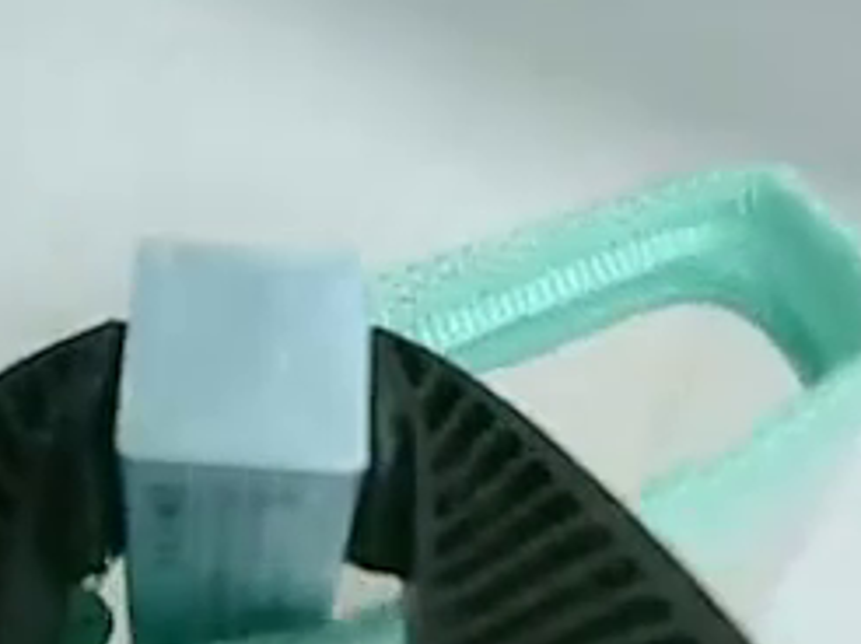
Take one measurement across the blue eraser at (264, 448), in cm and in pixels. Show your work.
Physical span ≈ 1.9 cm
Edge pixels: (117, 448), (369, 448)
Span in the image = 369 - 117 = 252 px
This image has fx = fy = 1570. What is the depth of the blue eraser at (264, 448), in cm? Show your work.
Distance = focal length * physical span / span in the image = 1570 * 1.9 / 252 = 11.8 cm
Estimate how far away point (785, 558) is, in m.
0.348
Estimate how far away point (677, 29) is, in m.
0.452
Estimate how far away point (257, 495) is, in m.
0.122
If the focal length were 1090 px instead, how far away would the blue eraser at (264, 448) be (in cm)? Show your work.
Distance = focal length * physical span / span in the image = 1090 * 1.9 / 252 = 8.2 cm
